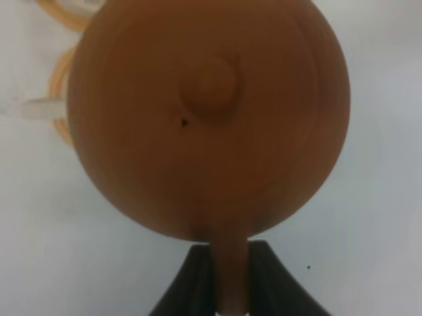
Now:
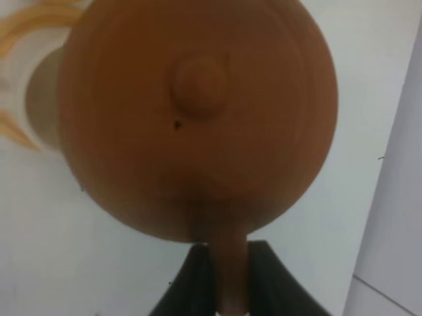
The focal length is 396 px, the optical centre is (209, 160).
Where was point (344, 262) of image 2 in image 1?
out of view
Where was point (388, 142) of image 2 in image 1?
out of view
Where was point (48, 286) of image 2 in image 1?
[117, 288]
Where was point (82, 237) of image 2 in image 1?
[144, 243]
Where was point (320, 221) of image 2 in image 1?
[409, 237]
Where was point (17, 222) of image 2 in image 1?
[86, 226]
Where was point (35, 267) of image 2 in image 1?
[105, 269]
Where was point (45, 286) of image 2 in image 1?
[114, 287]
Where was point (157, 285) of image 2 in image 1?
hidden
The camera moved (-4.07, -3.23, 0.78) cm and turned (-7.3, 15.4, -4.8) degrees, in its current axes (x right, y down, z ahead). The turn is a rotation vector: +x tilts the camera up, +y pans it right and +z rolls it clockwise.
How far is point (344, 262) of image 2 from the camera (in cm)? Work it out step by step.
Match in image 1: out of view, so can't triangulate
Depth ≈ 49.8 cm
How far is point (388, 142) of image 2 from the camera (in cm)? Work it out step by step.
Match in image 1: out of view, so can't triangulate
Depth ≈ 47.2 cm
